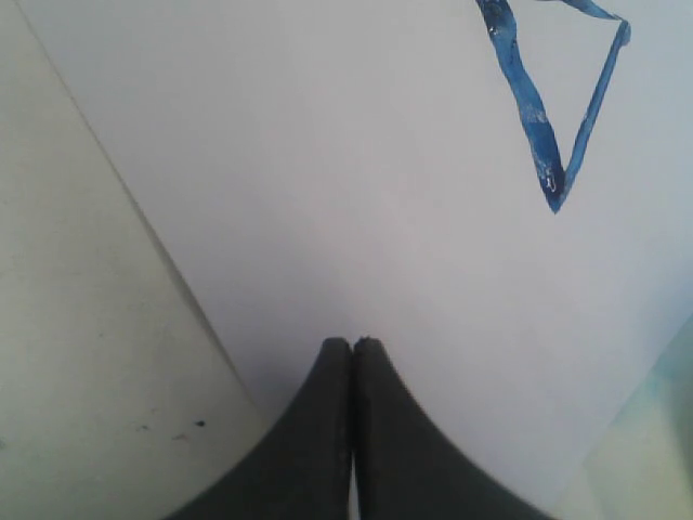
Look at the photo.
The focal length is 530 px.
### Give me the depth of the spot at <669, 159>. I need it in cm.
22.6 centimetres.

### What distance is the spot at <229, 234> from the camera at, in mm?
131 millimetres.

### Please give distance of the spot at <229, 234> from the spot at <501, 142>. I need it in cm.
10.5 centimetres.

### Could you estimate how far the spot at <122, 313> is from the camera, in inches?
4.5 inches.

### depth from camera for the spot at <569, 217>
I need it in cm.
18.9 centimetres.

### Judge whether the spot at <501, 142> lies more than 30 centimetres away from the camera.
Nope.

